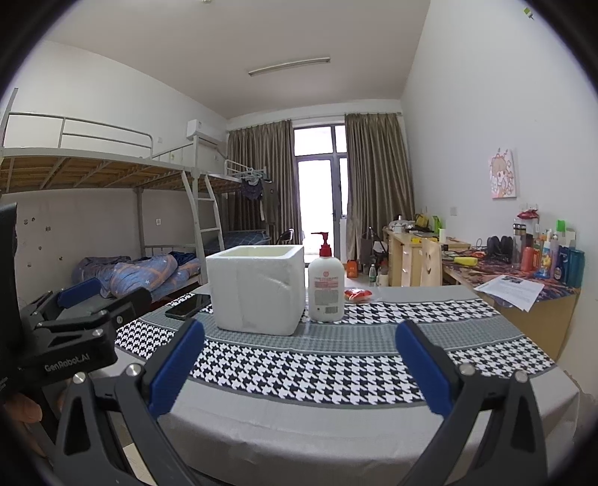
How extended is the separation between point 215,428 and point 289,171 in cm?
409.3

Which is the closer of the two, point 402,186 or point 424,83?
point 424,83

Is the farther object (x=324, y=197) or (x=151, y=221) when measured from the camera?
(x=324, y=197)

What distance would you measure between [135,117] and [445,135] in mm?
3650

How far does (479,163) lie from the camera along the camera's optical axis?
1233 millimetres

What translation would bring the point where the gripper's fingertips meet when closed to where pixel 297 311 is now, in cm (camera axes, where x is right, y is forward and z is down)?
(-0.6, 34.5, 8.4)

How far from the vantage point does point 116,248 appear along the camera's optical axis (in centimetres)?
198.9

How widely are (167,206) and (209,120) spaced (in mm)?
1944

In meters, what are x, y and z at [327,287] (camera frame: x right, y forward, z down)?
(0.059, 0.480, 0.071)

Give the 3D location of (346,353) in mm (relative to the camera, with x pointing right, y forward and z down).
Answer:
(81, 370, 173)

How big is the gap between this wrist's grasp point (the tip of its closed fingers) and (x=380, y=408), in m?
0.213

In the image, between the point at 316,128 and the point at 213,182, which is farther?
the point at 316,128

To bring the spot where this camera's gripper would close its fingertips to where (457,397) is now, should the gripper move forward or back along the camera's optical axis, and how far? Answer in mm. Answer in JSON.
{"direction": "back", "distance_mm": 74}

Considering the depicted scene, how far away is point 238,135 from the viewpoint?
403.7cm

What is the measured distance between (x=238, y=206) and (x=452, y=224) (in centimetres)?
362.2

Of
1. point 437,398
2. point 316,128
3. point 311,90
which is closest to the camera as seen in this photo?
point 437,398

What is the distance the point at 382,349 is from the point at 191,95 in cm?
426.8

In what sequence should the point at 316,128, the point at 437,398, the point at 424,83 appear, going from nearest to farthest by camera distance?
the point at 437,398
the point at 424,83
the point at 316,128

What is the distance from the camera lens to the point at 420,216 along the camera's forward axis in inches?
107.56

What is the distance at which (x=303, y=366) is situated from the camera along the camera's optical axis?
341 mm

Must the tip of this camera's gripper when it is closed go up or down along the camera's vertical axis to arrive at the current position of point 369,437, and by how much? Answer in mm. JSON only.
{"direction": "down", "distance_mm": 167}

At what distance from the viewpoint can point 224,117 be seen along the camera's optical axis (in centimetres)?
393.6

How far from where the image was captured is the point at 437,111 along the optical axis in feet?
5.929

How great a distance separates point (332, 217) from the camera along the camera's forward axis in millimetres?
4051

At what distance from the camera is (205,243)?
11.671 feet

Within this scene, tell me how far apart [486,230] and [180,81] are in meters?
4.142

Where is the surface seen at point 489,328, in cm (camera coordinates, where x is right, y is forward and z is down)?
(41.3, 35.0, 16.1)
